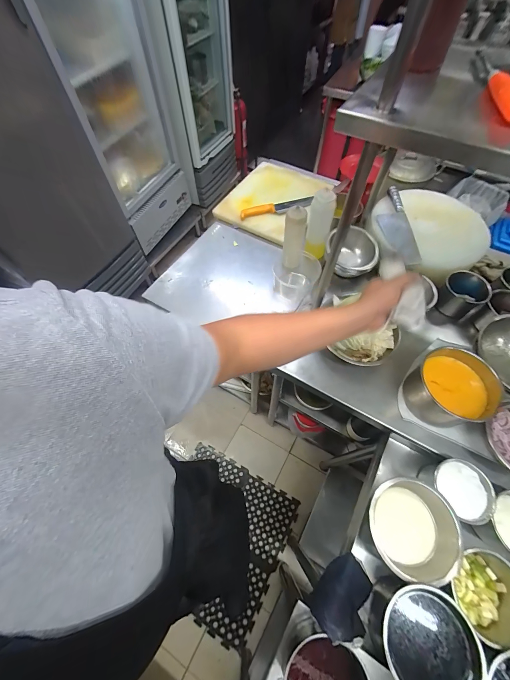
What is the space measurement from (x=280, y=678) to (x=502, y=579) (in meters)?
0.584

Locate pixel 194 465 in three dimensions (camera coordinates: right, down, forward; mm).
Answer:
(-125, 258, 551)

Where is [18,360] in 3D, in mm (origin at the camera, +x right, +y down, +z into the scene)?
(-113, 10, 128)

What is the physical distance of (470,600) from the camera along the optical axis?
0.519 meters

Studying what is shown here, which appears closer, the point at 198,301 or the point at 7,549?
the point at 7,549

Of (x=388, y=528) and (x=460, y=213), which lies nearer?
(x=388, y=528)

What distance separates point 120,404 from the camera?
0.522 feet

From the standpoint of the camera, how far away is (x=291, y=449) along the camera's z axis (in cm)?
142.2

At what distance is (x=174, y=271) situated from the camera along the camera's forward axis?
0.870 m

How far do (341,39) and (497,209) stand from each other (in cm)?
173.1

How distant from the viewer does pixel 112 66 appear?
103.7 centimetres

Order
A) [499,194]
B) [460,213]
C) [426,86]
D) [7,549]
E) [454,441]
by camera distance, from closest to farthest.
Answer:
[7,549] < [426,86] < [454,441] < [460,213] < [499,194]

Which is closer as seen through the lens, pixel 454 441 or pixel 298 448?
pixel 454 441

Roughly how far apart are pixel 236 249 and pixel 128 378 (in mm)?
839

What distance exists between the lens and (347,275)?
811mm

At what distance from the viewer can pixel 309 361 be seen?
29.48 inches

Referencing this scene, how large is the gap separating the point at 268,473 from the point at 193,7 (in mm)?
2254

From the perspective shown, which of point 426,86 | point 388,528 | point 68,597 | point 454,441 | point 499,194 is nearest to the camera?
point 68,597

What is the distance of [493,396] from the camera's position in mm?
572

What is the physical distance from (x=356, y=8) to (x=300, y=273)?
214.2 cm

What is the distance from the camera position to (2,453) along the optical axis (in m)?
0.124

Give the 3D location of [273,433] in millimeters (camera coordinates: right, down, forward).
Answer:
(103, 510, 1455)

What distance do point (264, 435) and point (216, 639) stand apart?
81.8cm
